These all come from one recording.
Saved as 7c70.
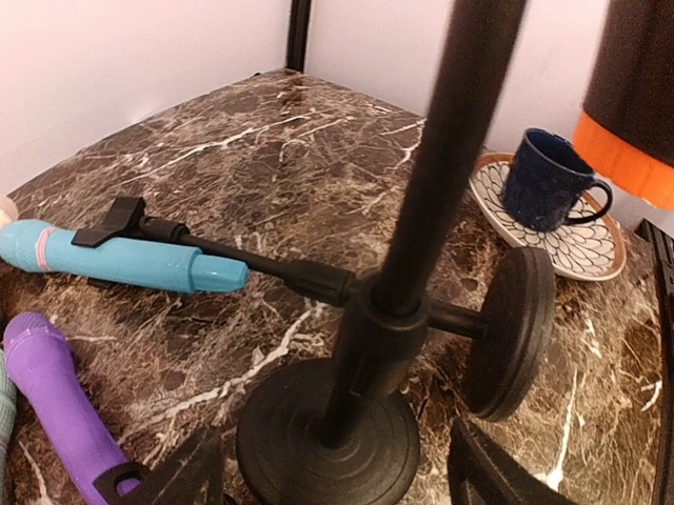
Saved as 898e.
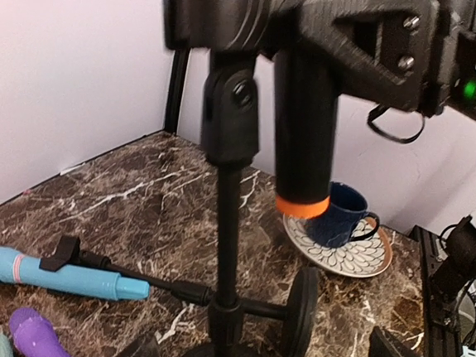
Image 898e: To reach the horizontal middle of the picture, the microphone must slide right.
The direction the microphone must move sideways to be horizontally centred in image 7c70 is right.
